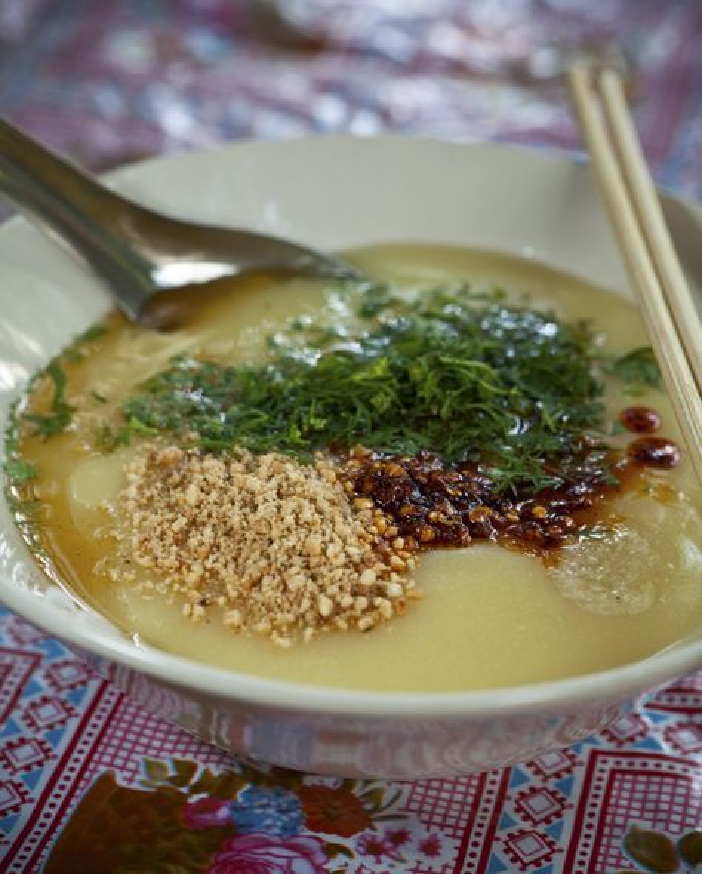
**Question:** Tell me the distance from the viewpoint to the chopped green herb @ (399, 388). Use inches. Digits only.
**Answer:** 15

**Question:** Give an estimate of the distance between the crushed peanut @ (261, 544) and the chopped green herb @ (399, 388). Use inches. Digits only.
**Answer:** 3

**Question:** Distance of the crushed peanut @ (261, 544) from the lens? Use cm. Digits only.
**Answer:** 34

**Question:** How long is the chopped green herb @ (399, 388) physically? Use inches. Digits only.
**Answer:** 4

